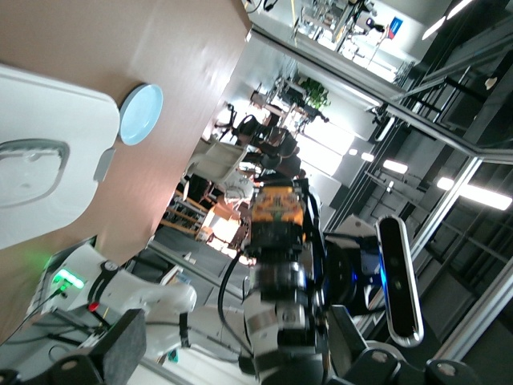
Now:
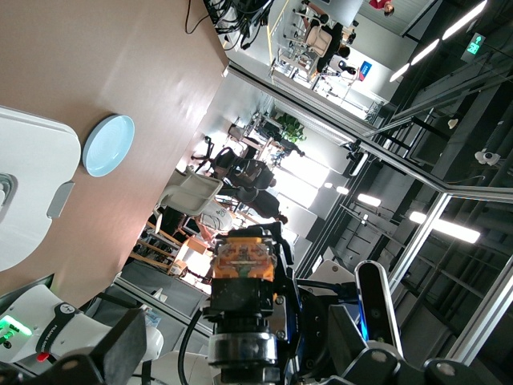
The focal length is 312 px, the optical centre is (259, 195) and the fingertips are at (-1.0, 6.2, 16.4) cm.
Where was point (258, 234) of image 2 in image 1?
[289, 185]
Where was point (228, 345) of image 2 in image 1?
[265, 273]
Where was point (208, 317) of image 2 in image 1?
[248, 253]
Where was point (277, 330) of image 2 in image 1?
[306, 271]
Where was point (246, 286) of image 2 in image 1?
[279, 228]
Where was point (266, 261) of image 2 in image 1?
[296, 208]
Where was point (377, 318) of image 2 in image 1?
[396, 266]
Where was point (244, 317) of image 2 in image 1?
[278, 252]
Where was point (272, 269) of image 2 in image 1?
[301, 214]
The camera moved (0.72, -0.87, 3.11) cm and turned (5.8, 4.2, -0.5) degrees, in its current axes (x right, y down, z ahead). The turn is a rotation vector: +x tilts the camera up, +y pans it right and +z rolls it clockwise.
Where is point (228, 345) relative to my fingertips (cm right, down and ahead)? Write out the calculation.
Same point in image 1: (265, 273)
Lens distortion: small
Without the rotation = (265, 273) rotated by (-5.8, -4.2, 0.5) degrees = (241, 308)
Parallax in y = 308 − 345 = -37 px
Pixels from centre = 308 − 195 = 113 px
Depth = (focal length × move down − pixels from centre × move ahead) / parallax = (312 × (-0.87) − 113 × 3.11) / (-37) = (-271.44 − 351.43) / (-37) = -622.87 / (-37) = 16.8 cm
Right of the camera = (x − centre x) × depth / focal length = (228 − 259) × 16.8 / 312 = -1.7 cm
Down from the camera = (y − centre y) × depth / focal length = (345 − 195) × 16.8 / 312 = 8.1 cm
Offset = (right, down, depth) − fingertips = (-1.7, 8.1, 16.8) − (-1.0, 6.2, 16.4) = (-0.7, 1.9, 0.4) cm
Is that point where the fingertips would close? no
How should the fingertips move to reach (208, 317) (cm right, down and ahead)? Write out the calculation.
Same point in image 1: (248, 253)
Lens distortion: small
Without the rotation = (248, 253) rotated by (-5.8, -4.2, 0.5) degrees = (224, 287)
Parallax in y = 287 − 317 = -30 px
Pixels from centre = 287 − 195 = 92 px
Depth = (focal length × move down − pixels from centre × move ahead) / parallax = (312 × (-0.87) − 92 × 3.11) / (-30) = (-271.44 − 286.12) / (-30) = -557.56 / (-30) = 18.6 cm
Right of the camera = (x − centre x) × depth / focal length = (208 − 259) × 18.6 / 312 = -3.0 cm
Down from the camera = (y − centre y) × depth / focal length = (317 − 195) × 18.6 / 312 = 7.3 cm
Offset = (right, down, depth) − fingertips = (-3.0, 7.3, 18.6) − (-1.0, 6.2, 16.4) = (-2.0, 1.1, 2.2) cm
Is that point where the fingertips would close? no
